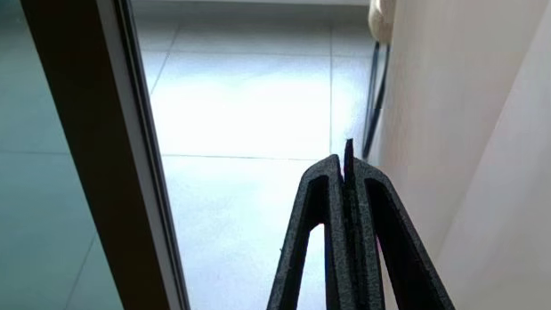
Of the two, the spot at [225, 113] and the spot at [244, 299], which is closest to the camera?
It's the spot at [244, 299].
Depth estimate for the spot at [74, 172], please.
2.8 feet.
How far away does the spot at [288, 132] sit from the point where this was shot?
6.0 feet.
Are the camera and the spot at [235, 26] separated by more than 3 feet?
yes
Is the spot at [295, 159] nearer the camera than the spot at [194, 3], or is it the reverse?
It looks like the spot at [295, 159] is nearer.
